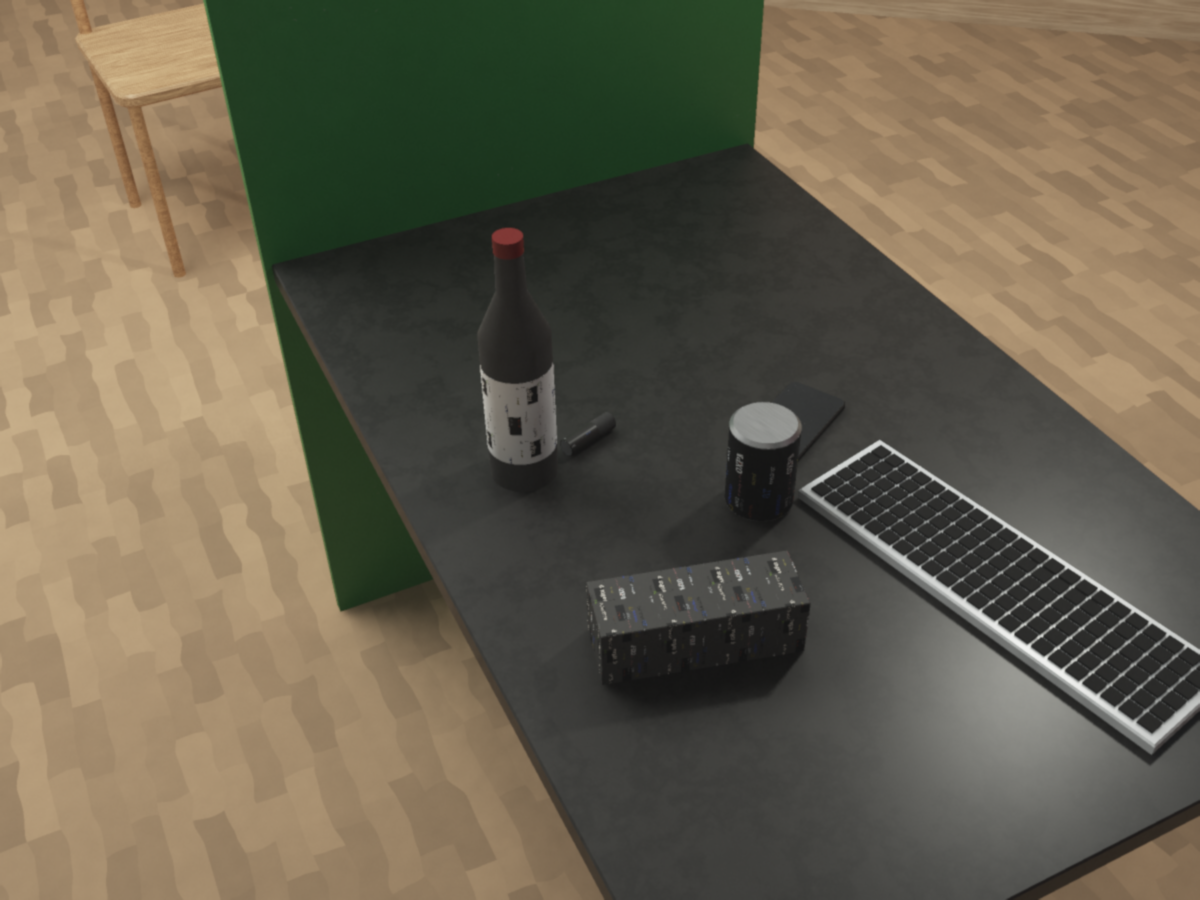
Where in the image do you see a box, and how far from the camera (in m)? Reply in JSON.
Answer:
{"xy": [696, 616], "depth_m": 1.171}

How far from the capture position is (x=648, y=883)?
1.044 meters

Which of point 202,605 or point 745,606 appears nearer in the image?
point 745,606

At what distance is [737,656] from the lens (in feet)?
3.971

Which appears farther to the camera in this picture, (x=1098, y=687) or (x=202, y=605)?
(x=202, y=605)

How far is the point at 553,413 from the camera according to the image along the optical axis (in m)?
1.365

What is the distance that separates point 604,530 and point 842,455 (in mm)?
292

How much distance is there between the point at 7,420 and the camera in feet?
8.626

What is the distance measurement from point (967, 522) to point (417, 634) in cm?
111.8

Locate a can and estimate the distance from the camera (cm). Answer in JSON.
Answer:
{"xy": [762, 461], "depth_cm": 130.0}

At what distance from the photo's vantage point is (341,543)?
83.58 inches

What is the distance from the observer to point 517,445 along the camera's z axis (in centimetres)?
135.8

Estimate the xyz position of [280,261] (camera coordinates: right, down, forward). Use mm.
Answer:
(-440, -260, 1762)

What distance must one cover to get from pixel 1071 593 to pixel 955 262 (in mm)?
1900

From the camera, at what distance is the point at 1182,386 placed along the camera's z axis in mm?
2654

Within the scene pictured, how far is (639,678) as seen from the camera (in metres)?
1.203

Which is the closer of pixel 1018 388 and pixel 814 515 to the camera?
pixel 814 515

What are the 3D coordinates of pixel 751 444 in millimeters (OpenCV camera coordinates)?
(153, -6, 1292)

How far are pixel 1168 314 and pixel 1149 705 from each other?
1938 mm
